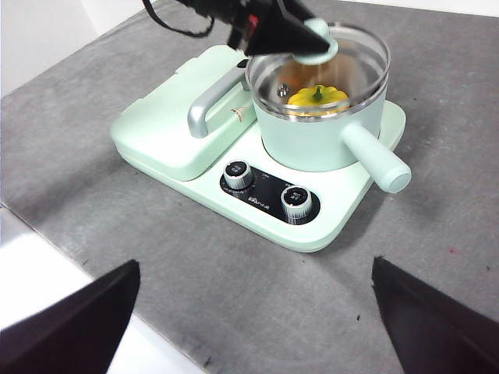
Input: gripper to the pumpkin at x=316, y=98 move?? left right up down fwd back
Answer in cm.
Output: 7.4 centimetres right; 1.7 centimetres up; 33.2 centimetres forward
Input: Is the tool tip left of the steamer at x=320, y=132? Write 1 for yes and 0 for no.
Output: 1
Input: How far back from the lens is the steamer at x=320, y=132 (cm)?
Output: 37.6 centimetres
